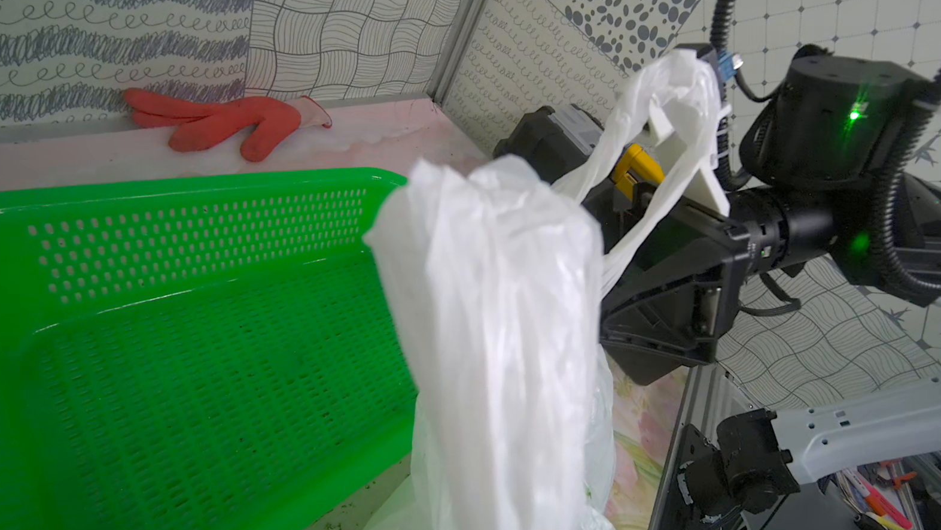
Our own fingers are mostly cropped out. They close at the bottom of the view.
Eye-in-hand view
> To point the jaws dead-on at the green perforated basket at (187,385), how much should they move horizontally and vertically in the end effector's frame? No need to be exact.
left: 11 in and down: 5 in
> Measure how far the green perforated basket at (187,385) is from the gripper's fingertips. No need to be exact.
14 in
